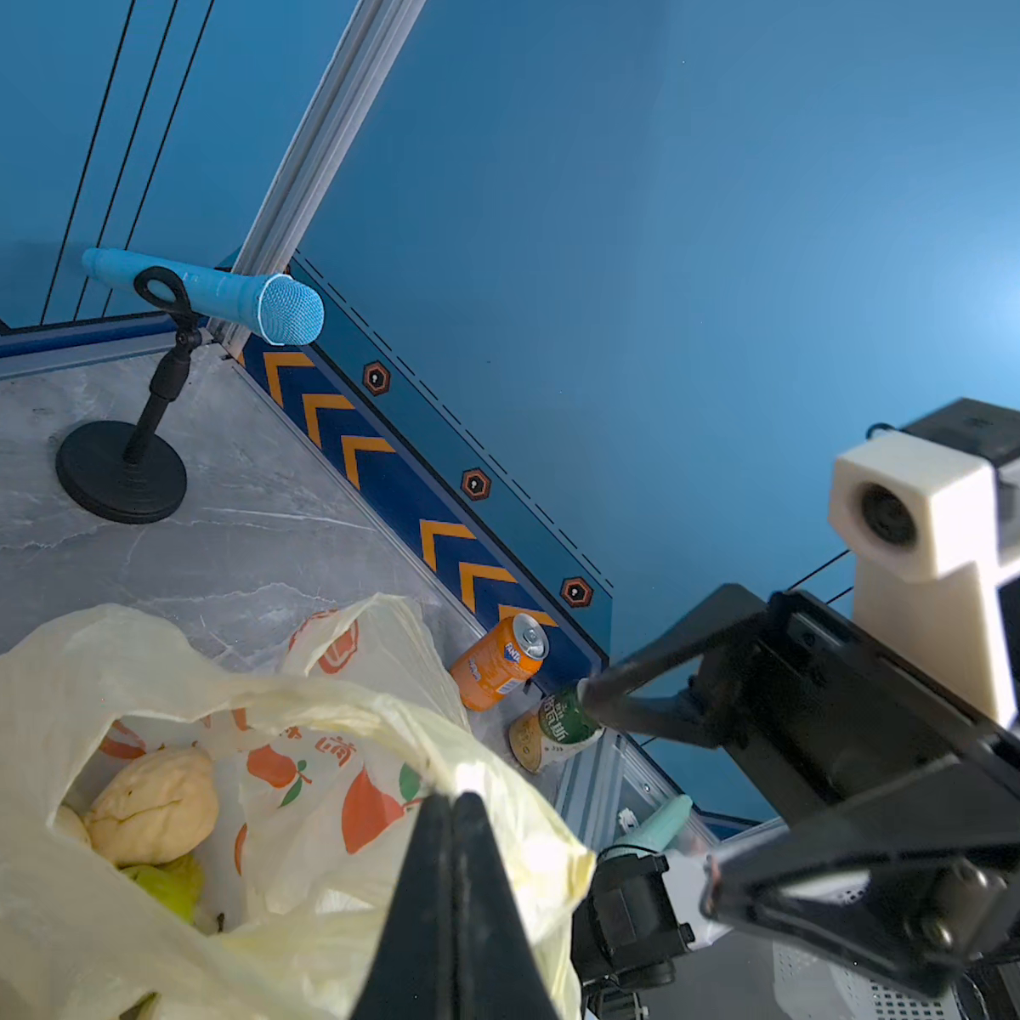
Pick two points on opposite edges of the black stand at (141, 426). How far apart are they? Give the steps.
True size ~ 20.4 cm
Edges: (101, 517), (193, 312)
Apparent size = sqrt((193 - 101)**2 + (517 - 312)**2) = 225 px
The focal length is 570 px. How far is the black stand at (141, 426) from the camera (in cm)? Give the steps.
Distance = focal length * true size / apparent size = 570 * 20.4 / 225 = 51.7 cm
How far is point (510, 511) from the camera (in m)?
0.814
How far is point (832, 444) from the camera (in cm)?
64.2
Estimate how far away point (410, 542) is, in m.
0.889
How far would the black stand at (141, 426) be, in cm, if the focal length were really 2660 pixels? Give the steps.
Distance = focal length * true size / apparent size = 2660 * 20.4 / 225 = 241.2 cm
